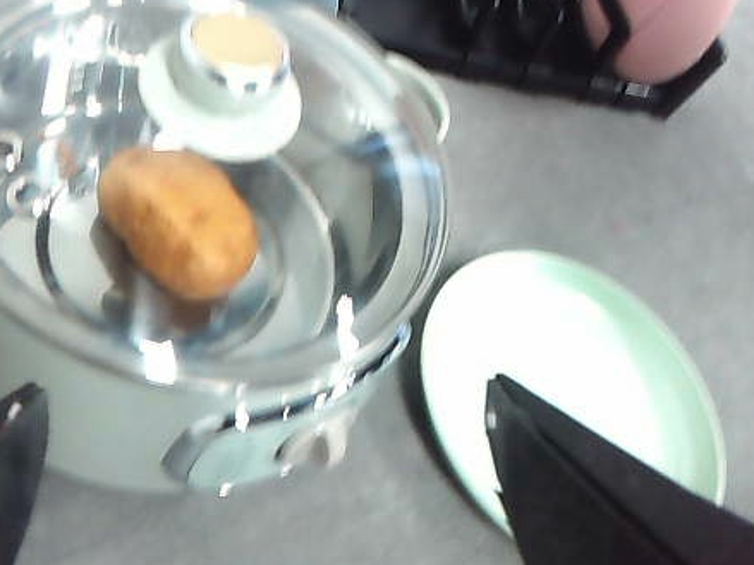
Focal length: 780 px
Query: If this photo were flipped upside down, would the potato appear above the lid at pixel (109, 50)?
Result: yes
Query: Suppose the image is mirrored across its horizontal midline. Is the lid then right or left of centre?
Result: left
Query: Which one would leave more free room on a small plate if set down on it, the potato or the lid?
Result: the potato
